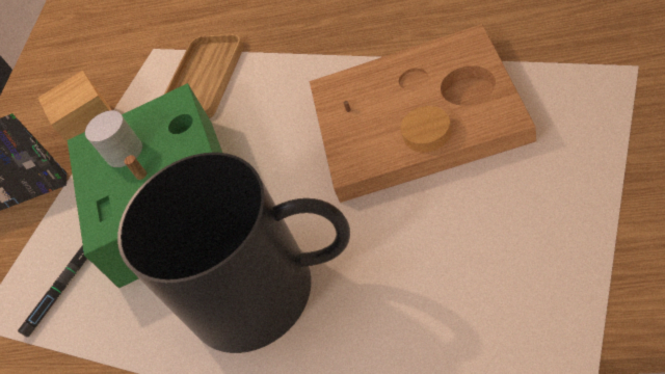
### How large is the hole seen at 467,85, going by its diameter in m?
0.04

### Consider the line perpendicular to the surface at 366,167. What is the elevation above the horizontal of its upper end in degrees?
90

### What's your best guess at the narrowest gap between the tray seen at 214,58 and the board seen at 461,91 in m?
0.09

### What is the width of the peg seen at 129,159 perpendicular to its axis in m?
0.01

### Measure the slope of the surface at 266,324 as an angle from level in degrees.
89

